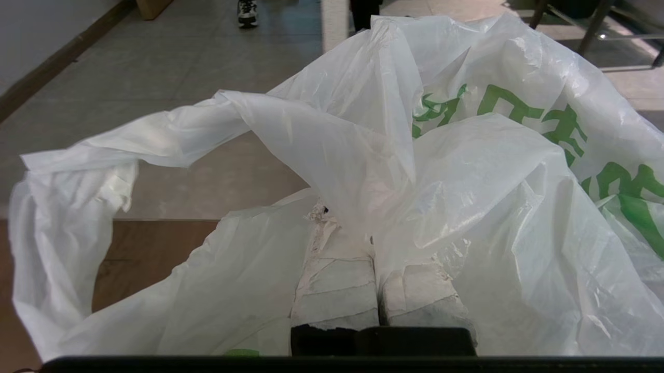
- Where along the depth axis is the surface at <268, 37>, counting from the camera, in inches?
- The depth is 69.0 inches.
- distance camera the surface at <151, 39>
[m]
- Somewhere near 1.763 meters.
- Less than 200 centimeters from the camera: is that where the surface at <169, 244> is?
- Yes
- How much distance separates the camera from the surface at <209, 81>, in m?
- Roughly 1.457 meters.
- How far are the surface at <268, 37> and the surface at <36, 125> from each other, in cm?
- Roughly 107.9 centimeters.
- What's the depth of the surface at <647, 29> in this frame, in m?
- The camera is 1.684 meters from the surface at <647, 29>.
